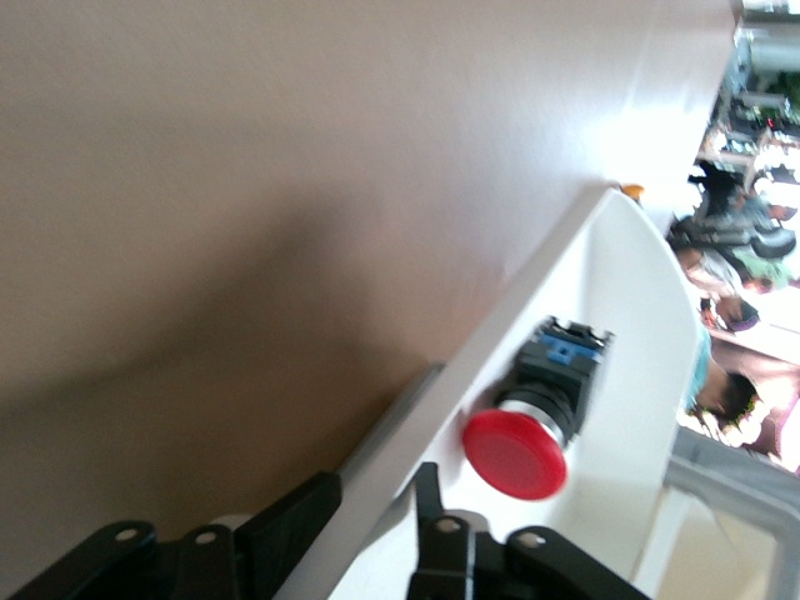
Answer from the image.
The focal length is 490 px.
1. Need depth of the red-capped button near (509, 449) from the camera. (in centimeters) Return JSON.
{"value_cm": 18.2}
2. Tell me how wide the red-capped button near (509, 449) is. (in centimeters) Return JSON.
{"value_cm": 4.1}
